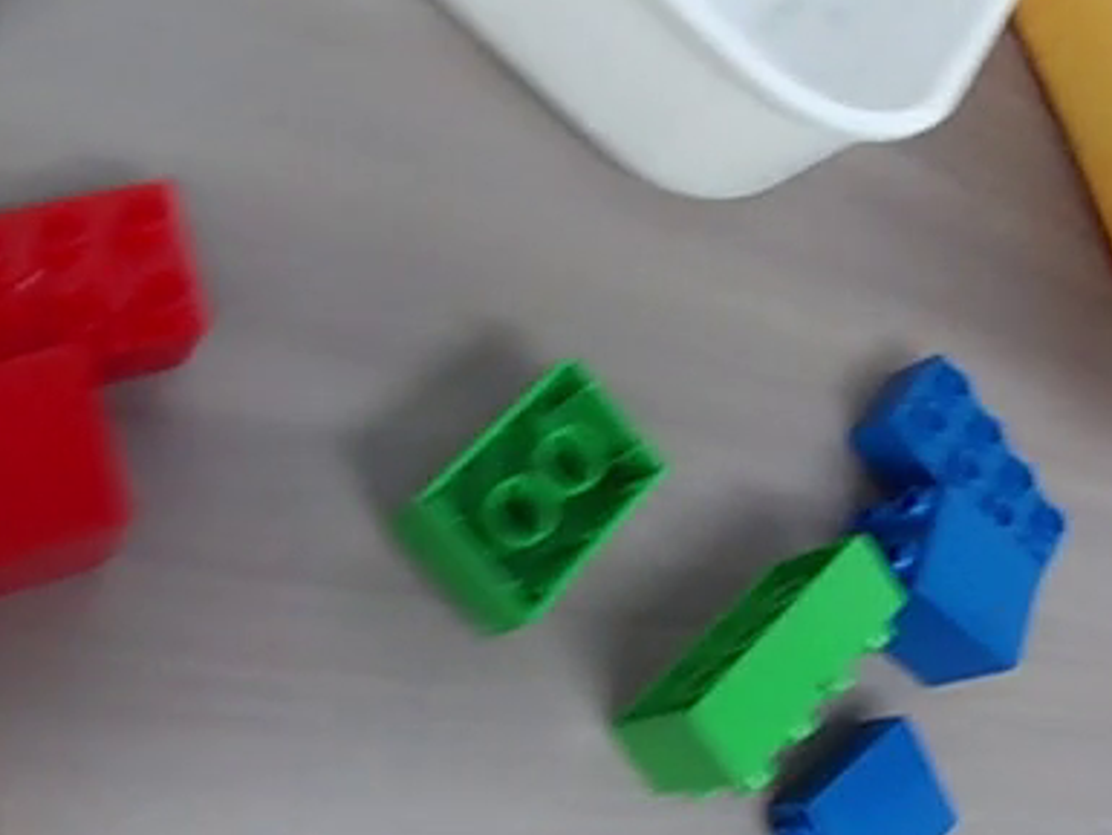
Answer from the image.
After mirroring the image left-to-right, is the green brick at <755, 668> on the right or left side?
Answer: Left.
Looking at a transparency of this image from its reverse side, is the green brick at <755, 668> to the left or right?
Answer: Left.
